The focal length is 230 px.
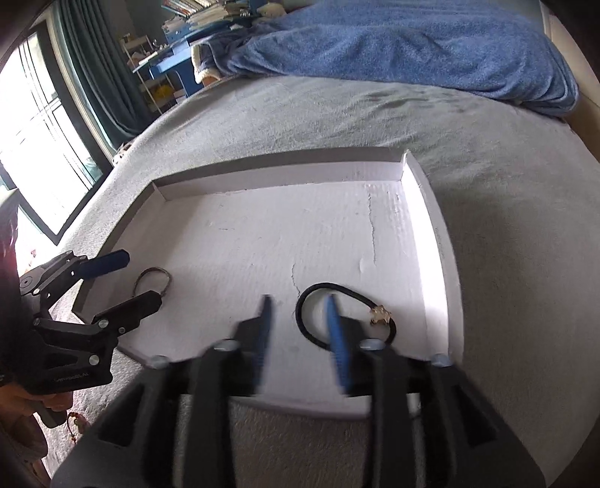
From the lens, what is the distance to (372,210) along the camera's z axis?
17.7 cm

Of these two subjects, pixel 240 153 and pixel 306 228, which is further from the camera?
pixel 240 153

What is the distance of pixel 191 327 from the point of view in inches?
5.77

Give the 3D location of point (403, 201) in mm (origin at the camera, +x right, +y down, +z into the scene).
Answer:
(88, -38, 175)

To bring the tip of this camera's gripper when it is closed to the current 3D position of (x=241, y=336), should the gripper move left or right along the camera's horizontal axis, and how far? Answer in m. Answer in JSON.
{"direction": "left", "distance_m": 0.023}

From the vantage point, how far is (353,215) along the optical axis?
178 millimetres

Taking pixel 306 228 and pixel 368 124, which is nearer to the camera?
pixel 306 228

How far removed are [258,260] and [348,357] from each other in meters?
0.111

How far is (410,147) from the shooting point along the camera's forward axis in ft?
0.761

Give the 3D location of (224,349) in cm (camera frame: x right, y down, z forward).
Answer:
(-2.6, 3.7, 7.5)

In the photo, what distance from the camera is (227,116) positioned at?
0.427 m

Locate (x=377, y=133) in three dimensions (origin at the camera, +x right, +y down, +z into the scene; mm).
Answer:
(104, -146, 260)

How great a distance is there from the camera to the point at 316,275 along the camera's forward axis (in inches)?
6.04

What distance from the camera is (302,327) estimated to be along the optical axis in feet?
0.431

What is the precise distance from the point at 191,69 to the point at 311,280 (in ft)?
6.378

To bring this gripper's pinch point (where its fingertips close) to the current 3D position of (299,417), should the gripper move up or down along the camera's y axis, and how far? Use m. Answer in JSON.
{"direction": "down", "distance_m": 0.057}

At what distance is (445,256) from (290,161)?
15.1 cm

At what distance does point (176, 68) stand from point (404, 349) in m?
1.879

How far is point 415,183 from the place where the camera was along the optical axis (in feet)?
0.501

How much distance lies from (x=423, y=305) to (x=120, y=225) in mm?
291

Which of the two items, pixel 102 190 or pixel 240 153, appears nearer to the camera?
pixel 240 153

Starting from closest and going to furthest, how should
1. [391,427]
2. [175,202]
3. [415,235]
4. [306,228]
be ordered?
1. [391,427]
2. [415,235]
3. [306,228]
4. [175,202]

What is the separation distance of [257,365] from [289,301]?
7.3cm

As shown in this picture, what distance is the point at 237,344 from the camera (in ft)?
0.260

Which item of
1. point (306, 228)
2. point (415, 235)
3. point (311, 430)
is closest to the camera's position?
point (311, 430)

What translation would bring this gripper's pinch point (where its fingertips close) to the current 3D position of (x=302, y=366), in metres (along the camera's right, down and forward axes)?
(0.002, 0.031, -0.011)

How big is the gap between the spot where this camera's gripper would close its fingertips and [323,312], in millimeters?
17
